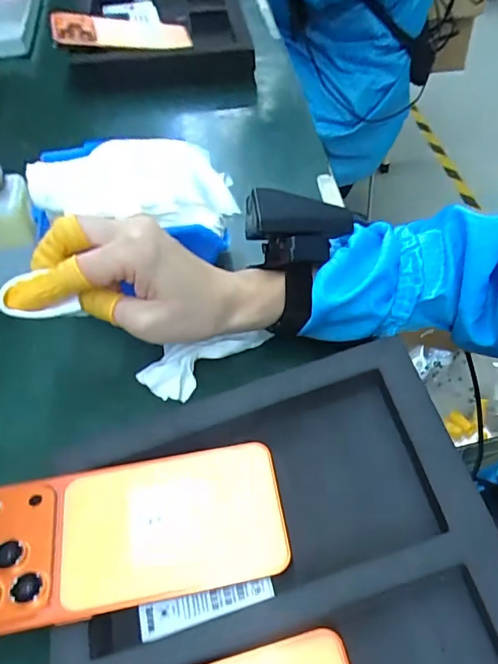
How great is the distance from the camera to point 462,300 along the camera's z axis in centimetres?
31.4

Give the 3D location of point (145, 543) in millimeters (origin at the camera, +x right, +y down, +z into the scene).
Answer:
(-54, 110, 229)

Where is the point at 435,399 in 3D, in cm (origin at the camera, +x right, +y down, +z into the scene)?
(35.0, 12.8, 81.7)

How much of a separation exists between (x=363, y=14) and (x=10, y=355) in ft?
2.768

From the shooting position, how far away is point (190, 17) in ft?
2.292

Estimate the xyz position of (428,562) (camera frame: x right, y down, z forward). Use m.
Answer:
(0.082, 0.106, 0.188)

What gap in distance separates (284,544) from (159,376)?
159mm

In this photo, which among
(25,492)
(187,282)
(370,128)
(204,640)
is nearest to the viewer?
(204,640)

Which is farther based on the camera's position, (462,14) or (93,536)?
(462,14)

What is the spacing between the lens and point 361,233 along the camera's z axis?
32.7 cm

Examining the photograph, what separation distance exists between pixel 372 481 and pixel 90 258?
0.673 ft

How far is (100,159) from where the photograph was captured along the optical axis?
0.391 metres

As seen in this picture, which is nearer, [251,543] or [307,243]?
[251,543]

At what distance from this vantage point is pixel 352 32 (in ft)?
2.982

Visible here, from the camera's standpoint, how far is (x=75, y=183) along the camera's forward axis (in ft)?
1.198

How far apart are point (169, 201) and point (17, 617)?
27.6cm

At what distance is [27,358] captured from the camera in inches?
15.31

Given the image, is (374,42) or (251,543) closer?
(251,543)

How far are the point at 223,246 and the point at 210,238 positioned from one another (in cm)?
1.2

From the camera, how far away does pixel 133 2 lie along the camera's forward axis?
762mm

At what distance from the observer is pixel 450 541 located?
0.626 feet

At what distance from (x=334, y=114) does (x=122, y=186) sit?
75.0 centimetres

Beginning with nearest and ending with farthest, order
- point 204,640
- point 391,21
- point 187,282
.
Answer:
1. point 204,640
2. point 187,282
3. point 391,21
